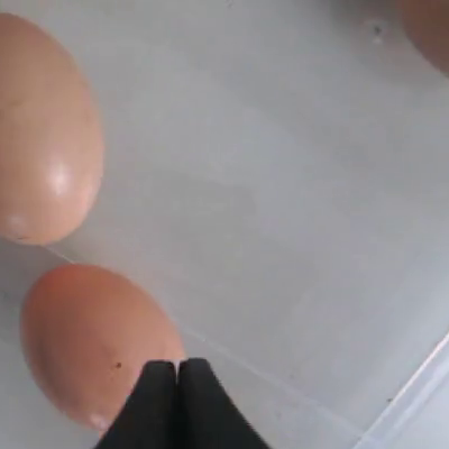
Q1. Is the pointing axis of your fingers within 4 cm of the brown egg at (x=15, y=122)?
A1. no

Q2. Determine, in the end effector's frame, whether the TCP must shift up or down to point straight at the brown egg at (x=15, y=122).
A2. The gripper should go up.

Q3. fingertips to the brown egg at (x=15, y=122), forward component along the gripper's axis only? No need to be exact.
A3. The brown egg at (x=15, y=122) is 3 cm ahead.

